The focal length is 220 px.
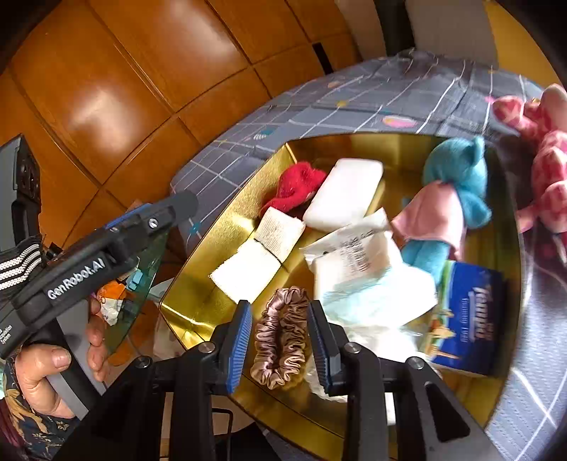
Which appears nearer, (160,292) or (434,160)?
(434,160)

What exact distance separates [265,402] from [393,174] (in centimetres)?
26.3

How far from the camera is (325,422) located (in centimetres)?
11.5

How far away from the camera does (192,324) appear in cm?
22.0

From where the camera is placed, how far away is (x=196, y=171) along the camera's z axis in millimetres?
536

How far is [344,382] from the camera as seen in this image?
62mm

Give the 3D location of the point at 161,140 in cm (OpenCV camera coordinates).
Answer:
(-42.6, -38.9, 64.1)

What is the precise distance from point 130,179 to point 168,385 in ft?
2.694

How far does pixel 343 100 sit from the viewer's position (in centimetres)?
40.5

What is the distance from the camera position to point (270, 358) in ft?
0.500

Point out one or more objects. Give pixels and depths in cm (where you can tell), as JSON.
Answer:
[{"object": "pink satin scrunchie", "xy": [280, 340], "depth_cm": 16.2}, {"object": "gold tray", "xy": [198, 312], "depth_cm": 22.8}, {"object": "wipes packet", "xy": [369, 270], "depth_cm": 13.0}, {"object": "blue tissue pack", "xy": [468, 319]}]

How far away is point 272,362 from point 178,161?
2.604 feet

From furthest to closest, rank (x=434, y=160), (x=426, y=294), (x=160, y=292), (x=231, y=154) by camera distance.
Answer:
(x=160, y=292) > (x=231, y=154) > (x=434, y=160) > (x=426, y=294)

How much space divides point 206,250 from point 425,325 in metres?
0.212

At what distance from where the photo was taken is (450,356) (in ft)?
0.277

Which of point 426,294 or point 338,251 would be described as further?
point 338,251

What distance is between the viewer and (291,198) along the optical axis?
0.233 m

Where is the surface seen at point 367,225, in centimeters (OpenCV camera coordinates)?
(7.3, -1.8, 16.8)
